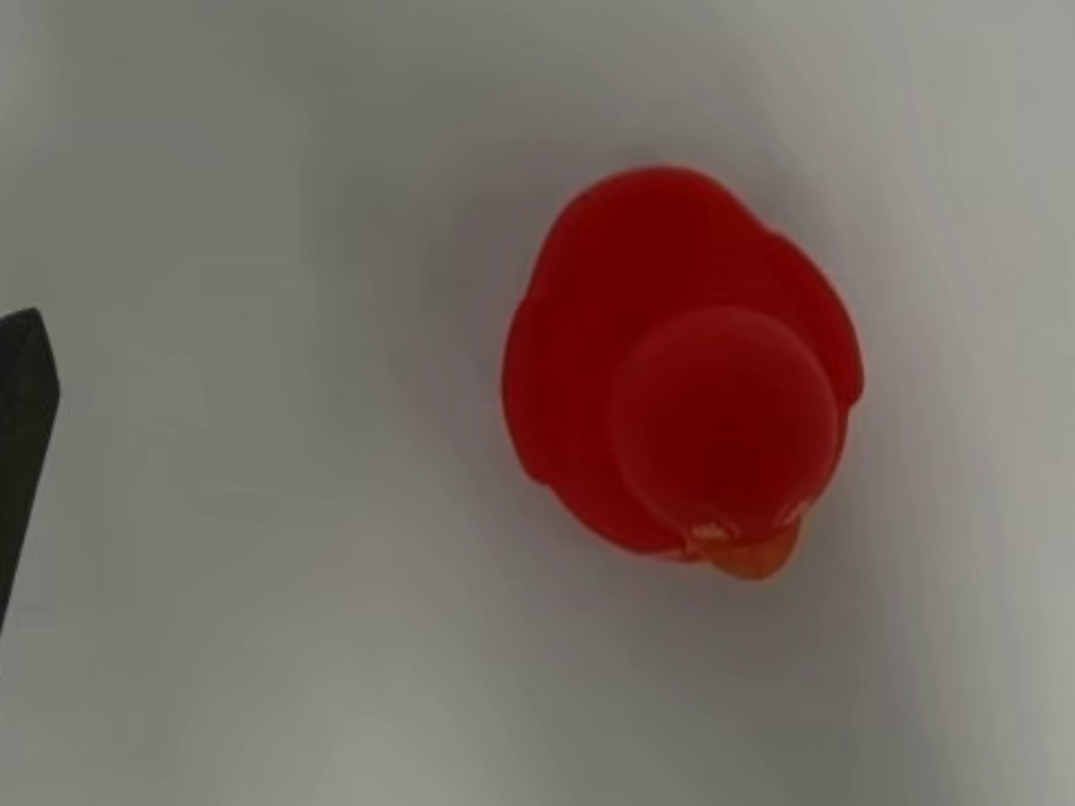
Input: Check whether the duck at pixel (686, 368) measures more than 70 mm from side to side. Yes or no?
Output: no
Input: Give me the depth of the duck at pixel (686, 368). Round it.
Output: 17 cm
